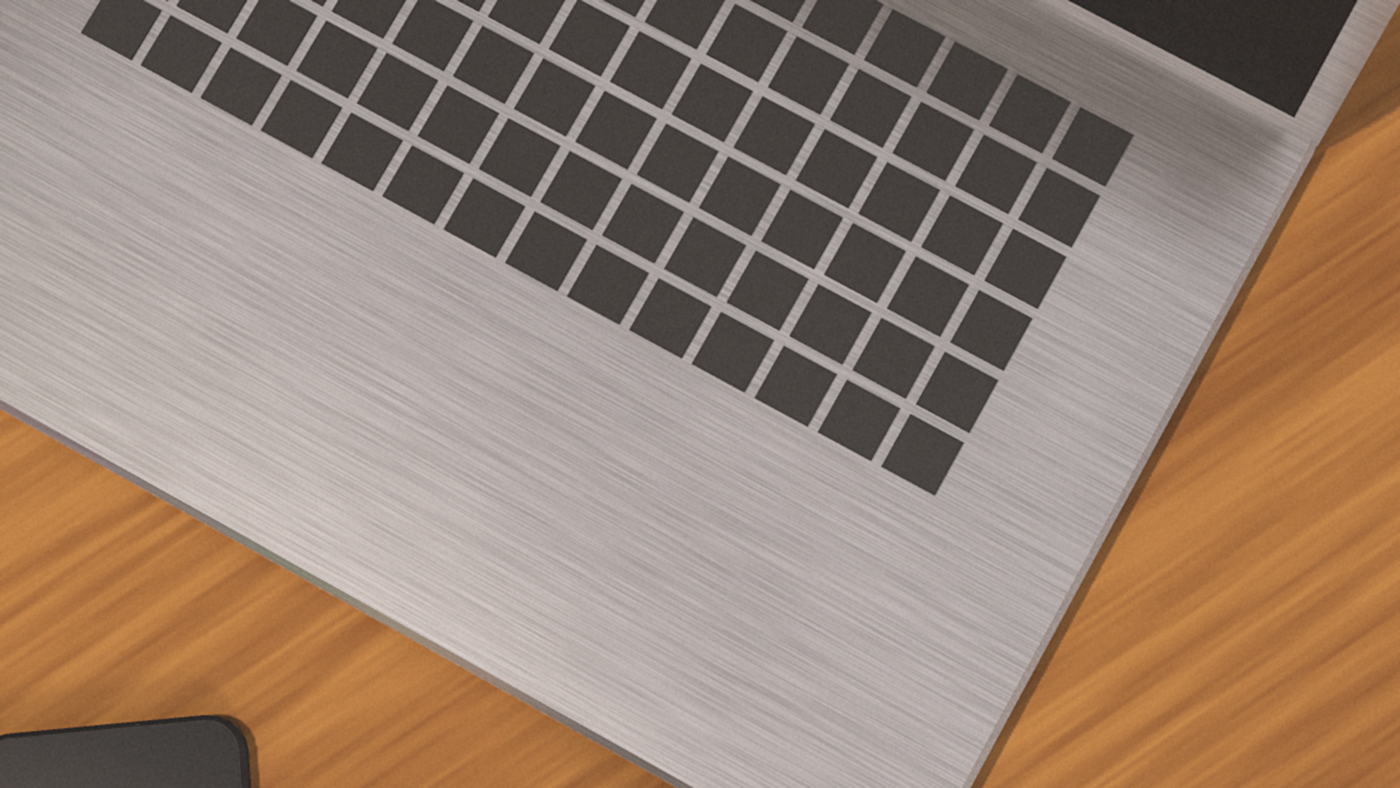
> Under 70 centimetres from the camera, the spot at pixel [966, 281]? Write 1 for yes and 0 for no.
0
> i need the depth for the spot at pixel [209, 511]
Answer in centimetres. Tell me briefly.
Roughly 85.8 centimetres from the viewpoint.
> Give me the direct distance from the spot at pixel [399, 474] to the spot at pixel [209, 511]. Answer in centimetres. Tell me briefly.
Looks like 5.1 centimetres.
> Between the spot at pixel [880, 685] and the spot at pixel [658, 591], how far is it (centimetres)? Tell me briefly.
Just about 6.3 centimetres.
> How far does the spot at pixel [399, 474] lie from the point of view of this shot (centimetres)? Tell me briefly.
Looks like 85.8 centimetres.
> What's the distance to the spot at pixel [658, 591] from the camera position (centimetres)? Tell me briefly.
Roughly 85.0 centimetres from the viewpoint.
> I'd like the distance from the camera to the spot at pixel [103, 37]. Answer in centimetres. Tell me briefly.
The depth is 88.2 centimetres.
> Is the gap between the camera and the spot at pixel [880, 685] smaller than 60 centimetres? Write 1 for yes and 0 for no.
0
